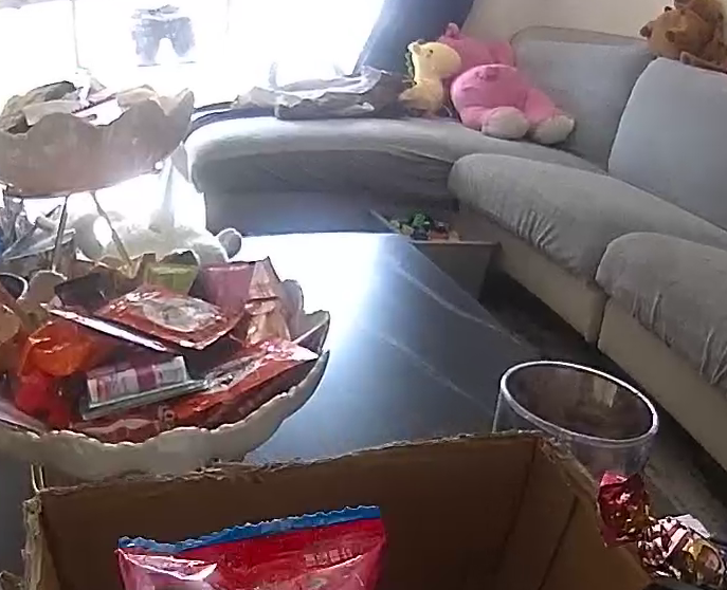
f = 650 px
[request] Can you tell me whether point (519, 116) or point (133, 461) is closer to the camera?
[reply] point (133, 461)
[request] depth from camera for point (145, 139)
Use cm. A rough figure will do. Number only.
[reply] 44
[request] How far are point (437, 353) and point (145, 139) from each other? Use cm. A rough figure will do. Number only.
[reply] 39
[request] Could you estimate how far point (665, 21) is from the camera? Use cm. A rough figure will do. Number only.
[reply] 190
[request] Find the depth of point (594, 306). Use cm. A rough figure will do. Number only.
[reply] 135
